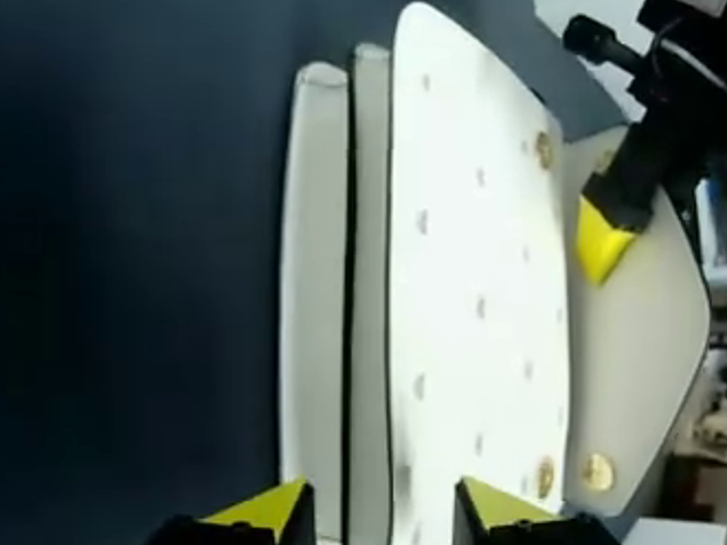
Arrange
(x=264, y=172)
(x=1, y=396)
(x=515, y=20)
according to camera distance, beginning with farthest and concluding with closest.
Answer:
1. (x=515, y=20)
2. (x=264, y=172)
3. (x=1, y=396)

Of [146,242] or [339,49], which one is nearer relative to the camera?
[146,242]

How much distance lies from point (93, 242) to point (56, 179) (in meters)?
0.023

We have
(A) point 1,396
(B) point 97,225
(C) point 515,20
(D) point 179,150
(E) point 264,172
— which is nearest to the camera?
(A) point 1,396

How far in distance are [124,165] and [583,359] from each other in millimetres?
209

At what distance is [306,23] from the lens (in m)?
0.183

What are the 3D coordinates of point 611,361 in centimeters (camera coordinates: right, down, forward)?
(11.3, 3.9, 18.9)

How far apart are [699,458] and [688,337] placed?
11.943 ft

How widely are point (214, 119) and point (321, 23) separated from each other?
0.077m

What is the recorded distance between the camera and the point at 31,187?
0.108 meters

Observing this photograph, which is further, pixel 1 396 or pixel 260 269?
pixel 260 269

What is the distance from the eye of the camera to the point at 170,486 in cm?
12.8

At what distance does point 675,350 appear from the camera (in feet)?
0.517

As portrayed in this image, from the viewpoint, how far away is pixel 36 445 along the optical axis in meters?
0.101

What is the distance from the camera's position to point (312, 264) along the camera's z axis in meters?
0.169

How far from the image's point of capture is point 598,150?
0.686 feet

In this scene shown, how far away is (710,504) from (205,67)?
12.674ft

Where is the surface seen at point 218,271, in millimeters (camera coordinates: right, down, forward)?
(-48, -1, 149)

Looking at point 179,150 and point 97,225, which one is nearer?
point 97,225

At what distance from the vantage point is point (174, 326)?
136 mm

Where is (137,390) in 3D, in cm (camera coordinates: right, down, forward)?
(-6.8, 3.4, 12.5)

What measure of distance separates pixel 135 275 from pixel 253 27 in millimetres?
107

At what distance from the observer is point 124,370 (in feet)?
0.405
